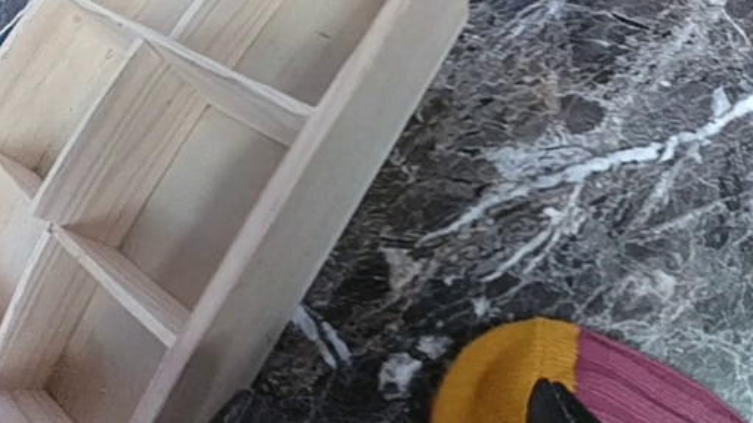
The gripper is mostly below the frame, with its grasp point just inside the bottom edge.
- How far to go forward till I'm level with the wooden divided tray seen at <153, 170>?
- 4.1 inches ahead.
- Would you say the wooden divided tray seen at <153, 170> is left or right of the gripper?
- left
